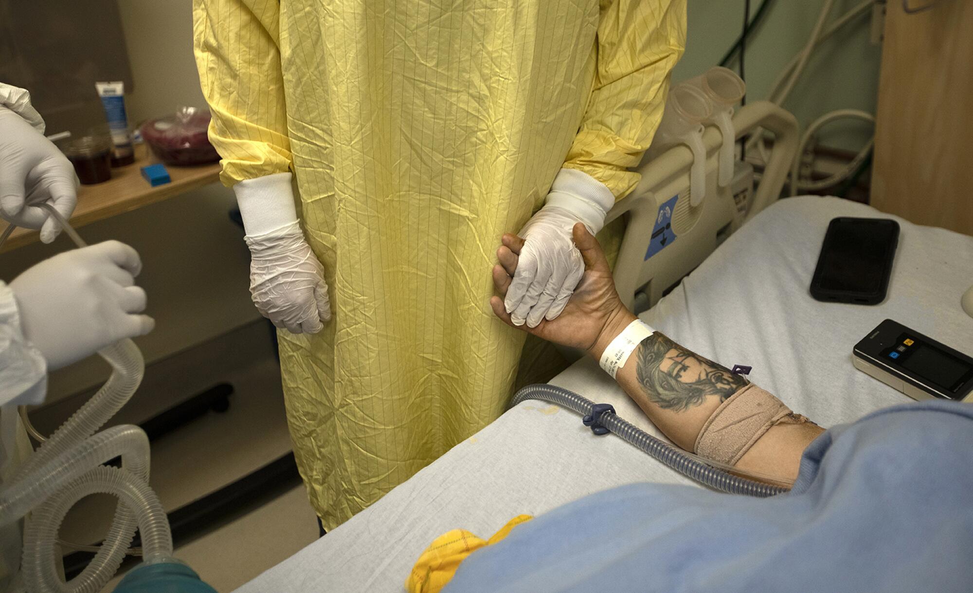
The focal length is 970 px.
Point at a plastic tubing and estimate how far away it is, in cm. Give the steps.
Pixel: (652, 445)
Opposite edges: (525, 386), (784, 491)
Size in pixels = sqrt((784 - 525)^2 + (491 - 386)^2) = 279 px
Actual size: about 33.7 cm
Distance from the camera = focal length * actual size / size in pixels = 970 * 33.7 / 279 = 117.2 cm
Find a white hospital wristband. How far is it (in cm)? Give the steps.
Pixel: (623, 345)
Opposite edges: (604, 369), (644, 322)
Size in pixels = sqrt((644 - 604)^2 + (369 - 322)^2) = 62 px
Actual size: about 8.0 cm
Distance from the camera = focal length * actual size / size in pixels = 970 * 8.0 / 62 = 125.2 cm
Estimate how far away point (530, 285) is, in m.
1.234
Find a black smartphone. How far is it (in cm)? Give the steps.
Pixel: (855, 261)
Opposite edges: (829, 301), (883, 218)
Size in pixels = sqrt((883 - 829)^2 + (301 - 218)^2) = 99 px
Actual size: about 15.0 cm
Distance from the camera = focal length * actual size / size in pixels = 970 * 15.0 / 99 = 147.0 cm
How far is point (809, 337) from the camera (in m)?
1.371
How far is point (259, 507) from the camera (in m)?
1.982
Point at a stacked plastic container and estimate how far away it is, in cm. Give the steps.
Pixel: (693, 120)
Opposite edges: (690, 202), (710, 68)
Size in pixels = sqrt((710 - 690)^2 + (202 - 68)^2) = 135 px
Actual size: about 20.4 cm
Distance from the camera = focal length * actual size / size in pixels = 970 * 20.4 / 135 = 146.6 cm
